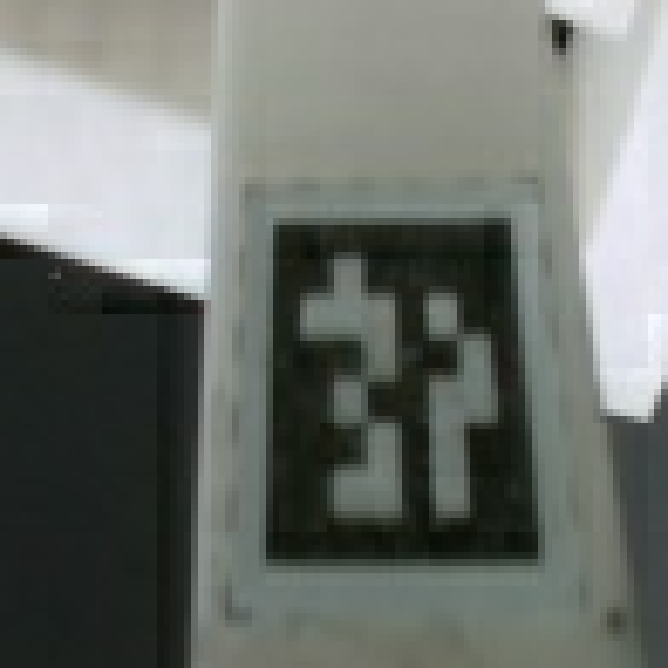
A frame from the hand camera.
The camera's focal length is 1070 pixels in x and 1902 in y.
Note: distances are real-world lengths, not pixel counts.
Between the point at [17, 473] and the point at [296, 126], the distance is 0.16m.
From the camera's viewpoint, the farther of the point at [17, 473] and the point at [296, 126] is the point at [17, 473].
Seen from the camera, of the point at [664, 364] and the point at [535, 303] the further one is the point at [664, 364].
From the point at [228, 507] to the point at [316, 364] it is 0.01m.
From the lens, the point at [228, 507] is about 0.07m away.
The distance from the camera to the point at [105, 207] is 0.17m.
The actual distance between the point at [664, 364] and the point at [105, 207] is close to 0.09m.
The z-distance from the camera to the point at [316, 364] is 0.08m.
